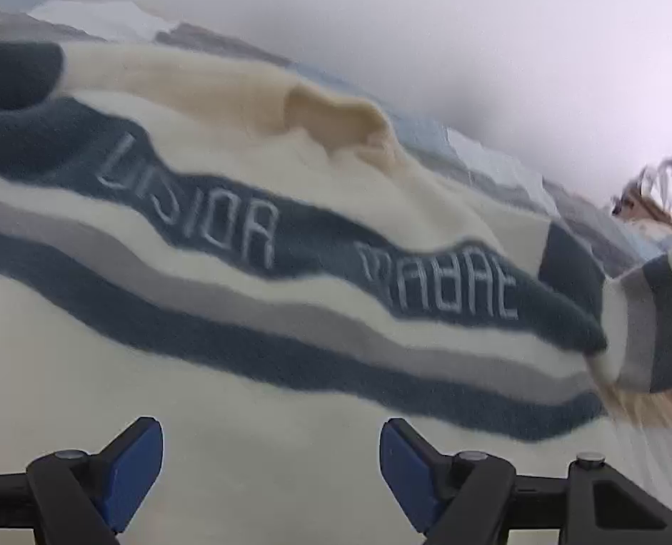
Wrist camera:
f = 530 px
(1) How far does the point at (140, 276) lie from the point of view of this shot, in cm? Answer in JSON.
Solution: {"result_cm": 26.6}
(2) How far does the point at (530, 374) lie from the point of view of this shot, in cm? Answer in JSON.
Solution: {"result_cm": 34.8}
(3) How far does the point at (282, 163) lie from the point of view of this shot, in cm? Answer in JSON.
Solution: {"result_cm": 43.9}
